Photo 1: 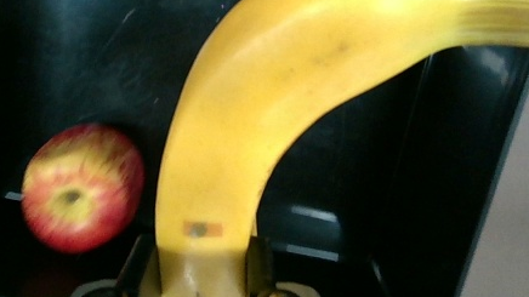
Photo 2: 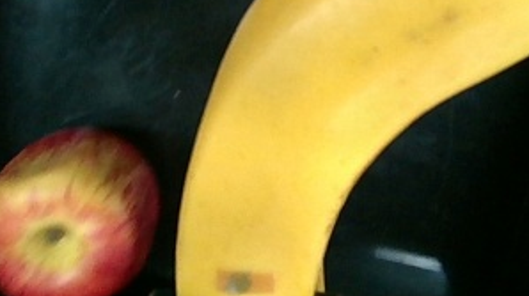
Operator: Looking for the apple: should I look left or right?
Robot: left
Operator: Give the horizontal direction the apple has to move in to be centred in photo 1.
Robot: right
